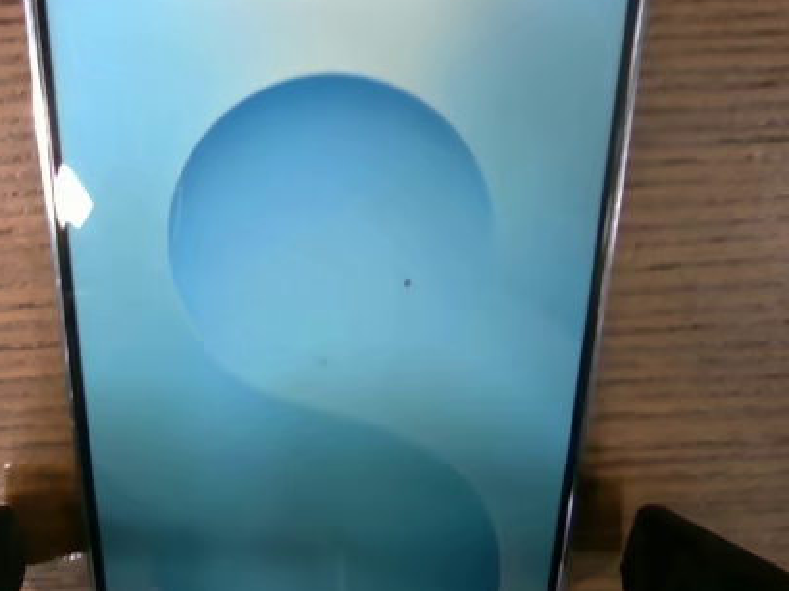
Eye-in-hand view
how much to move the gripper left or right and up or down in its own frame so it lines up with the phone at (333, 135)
Go 0.1 inches right and 2.3 inches up.
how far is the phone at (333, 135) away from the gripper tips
I'd put it at 2.3 inches.
